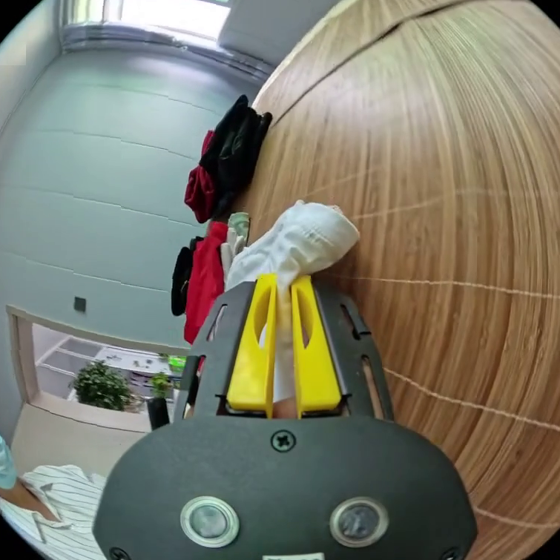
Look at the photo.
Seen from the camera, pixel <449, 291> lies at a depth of 13 centimeters.
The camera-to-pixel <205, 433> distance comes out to 4 centimeters.
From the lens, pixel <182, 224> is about 190 centimeters away.
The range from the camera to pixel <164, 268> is 186 centimeters.
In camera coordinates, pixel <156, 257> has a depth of 181 centimeters.
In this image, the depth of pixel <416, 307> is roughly 15 centimeters.
